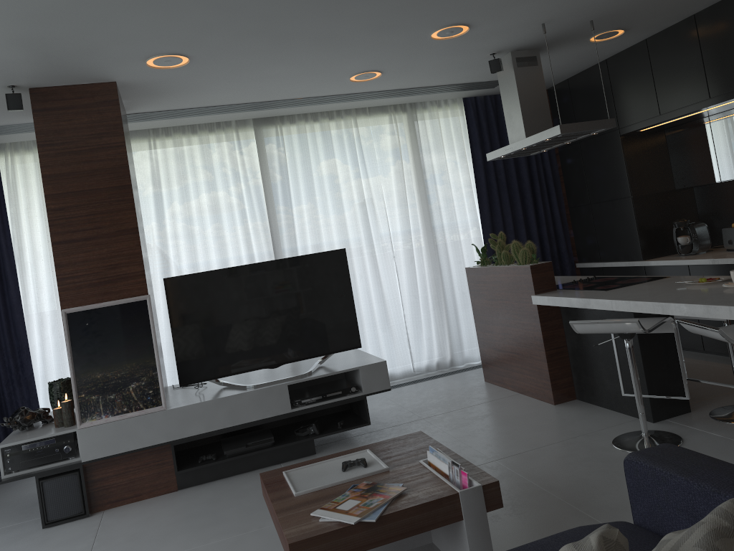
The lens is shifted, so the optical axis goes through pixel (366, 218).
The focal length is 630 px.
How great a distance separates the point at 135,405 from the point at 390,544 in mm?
1900

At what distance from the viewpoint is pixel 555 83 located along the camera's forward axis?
625cm

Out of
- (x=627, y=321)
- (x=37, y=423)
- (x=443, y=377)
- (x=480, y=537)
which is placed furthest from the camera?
(x=443, y=377)

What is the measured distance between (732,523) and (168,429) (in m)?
3.25

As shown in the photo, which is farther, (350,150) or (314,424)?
(350,150)

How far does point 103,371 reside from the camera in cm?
377

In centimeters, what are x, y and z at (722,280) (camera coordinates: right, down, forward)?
(200, 35, 356)

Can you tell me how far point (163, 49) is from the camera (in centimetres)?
355

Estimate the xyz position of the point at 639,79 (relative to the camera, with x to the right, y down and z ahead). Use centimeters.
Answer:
(224, -115, 520)

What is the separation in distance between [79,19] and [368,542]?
2.59 metres

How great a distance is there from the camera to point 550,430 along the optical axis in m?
3.83

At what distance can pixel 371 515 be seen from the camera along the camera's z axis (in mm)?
2220

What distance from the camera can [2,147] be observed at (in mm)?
5115

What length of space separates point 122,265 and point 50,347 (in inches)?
70.5

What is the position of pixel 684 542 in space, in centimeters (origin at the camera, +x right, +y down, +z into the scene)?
(64, 66, 128)

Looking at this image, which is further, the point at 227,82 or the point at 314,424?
the point at 227,82

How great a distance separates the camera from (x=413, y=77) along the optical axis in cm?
510

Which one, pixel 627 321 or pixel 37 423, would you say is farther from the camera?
pixel 37 423

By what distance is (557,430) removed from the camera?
3.81 m

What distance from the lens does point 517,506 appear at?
2882 millimetres

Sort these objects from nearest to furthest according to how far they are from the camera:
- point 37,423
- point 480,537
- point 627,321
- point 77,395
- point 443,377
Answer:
point 480,537
point 627,321
point 77,395
point 37,423
point 443,377

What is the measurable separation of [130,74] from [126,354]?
5.58 ft

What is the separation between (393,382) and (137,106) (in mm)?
3256
